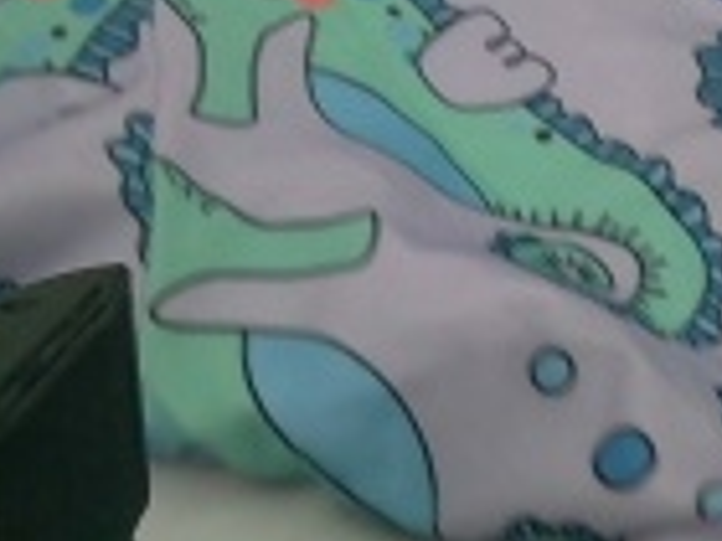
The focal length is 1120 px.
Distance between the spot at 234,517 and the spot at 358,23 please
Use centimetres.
9.4 cm.
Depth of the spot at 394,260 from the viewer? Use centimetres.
15.5 cm.
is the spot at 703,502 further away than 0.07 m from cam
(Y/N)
Y.
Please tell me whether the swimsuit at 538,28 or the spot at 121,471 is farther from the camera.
The swimsuit at 538,28.
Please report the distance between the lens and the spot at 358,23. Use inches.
8.0 in.
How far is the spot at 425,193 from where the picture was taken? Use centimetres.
17.4 cm.
